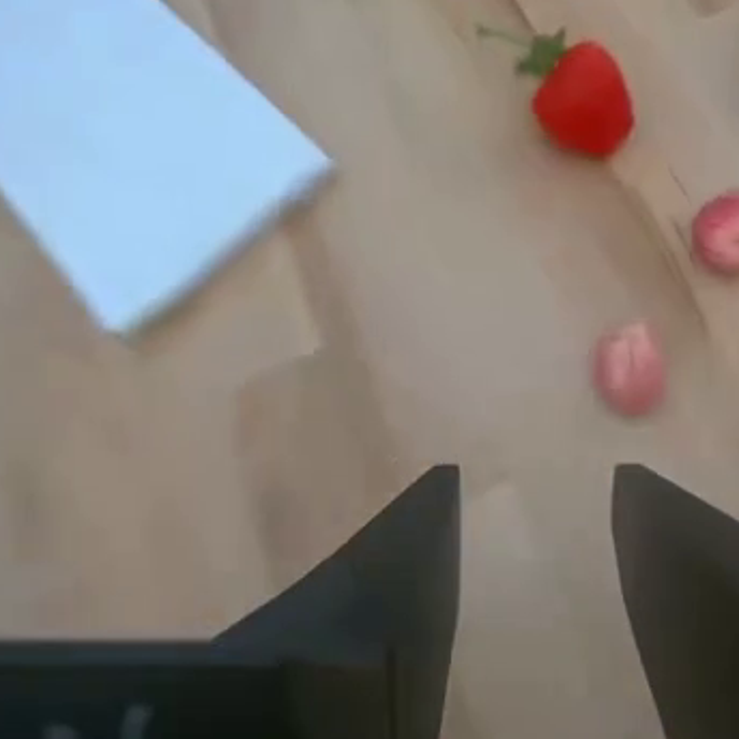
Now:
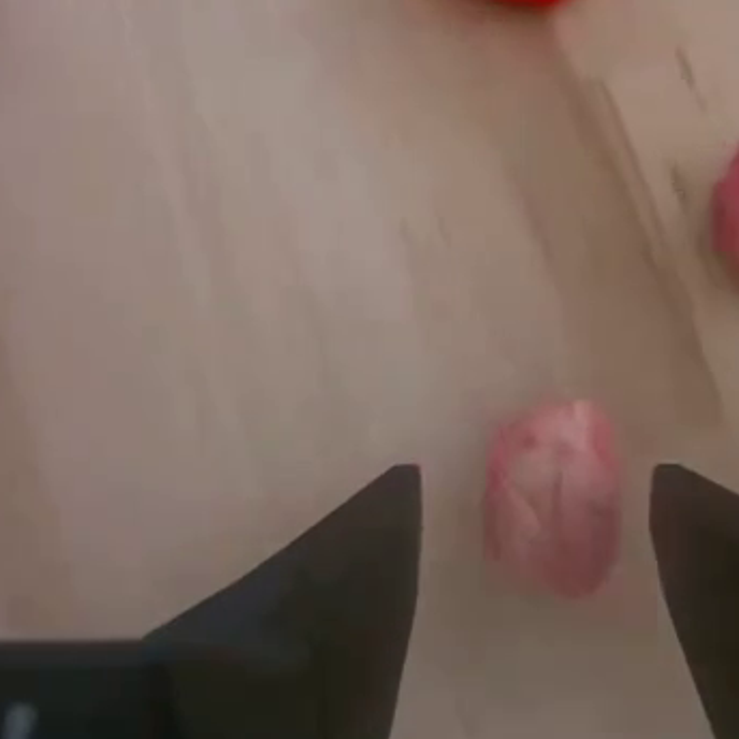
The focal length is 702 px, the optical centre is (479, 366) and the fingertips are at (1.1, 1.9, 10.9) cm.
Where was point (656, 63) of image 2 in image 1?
[661, 176]
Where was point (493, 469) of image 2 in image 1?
[599, 354]
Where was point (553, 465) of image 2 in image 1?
[628, 346]
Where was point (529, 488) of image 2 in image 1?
[617, 357]
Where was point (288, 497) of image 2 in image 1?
[506, 394]
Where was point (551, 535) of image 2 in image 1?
[630, 377]
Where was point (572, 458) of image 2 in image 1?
[638, 342]
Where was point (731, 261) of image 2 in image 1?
[702, 255]
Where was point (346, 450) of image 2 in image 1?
[528, 362]
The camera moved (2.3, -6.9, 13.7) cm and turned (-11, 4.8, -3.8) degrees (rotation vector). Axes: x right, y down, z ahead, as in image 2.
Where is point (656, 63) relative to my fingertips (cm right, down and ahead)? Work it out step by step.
In image 1: (661, 176)
Lens distortion: small
With the camera's turn undone = (661, 176) rotated by (11, -4.8, 3.8) degrees = (627, 39)
Parallax in x = 627 - 656 = -29 px
Pixels from centre = 627 - 479 = 148 px
Depth = (focal length · move right - pixels from centre · move ahead) / parallax = (702 · 2.3 - 148 · 13.7) / (-29) = (1614.6 - 2027.6) / (-29) = -413 / (-29) = 14.2 cm
Right of the camera = (x - centre x) · depth / focal length = (656 - 479) · 14.2 / 702 = 3.6 cm
Down from the camera = (y - centre y) · depth / focal length = (63 - 366) · 14.2 / 702 = -6.1 cm
Offset = (right, down, depth) - fingertips = (3.6, -6.1, 14.2) - (1.1, 1.9, 10.9) = (2.5, -8.0, 3.3) cm
Between the fingers? no
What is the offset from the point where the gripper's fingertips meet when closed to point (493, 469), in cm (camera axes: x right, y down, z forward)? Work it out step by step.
In image 1: (599, 354)
Lens distortion: small
With the camera's turn undone = (599, 354) rotated by (11, -4.8, 3.8) degrees = (546, 224)
Parallax in y = 224 - 469 = -245 px
Pixels from centre = 224 - 366 = -142 px
Depth = (focal length · move down - pixels from centre · move ahead) / parallax = (702 · (-6.9) - (-142) · 13.7) / (-245) = (-4843.8 - (-1945.4)) / (-245) = -2898.4 / (-245) = 11.8 cm
Right of the camera = (x - centre x) · depth / focal length = (493 - 479) · 11.8 / 702 = 0.2 cm
Down from the camera = (y - centre y) · depth / focal length = (469 - 366) · 11.8 / 702 = 1.7 cm
Offset = (right, down, depth) - fingertips = (0.2, 1.7, 11.8) - (1.1, 1.9, 10.9) = (-0.9, -0.2, 0.9) cm
Between the fingers? maybe
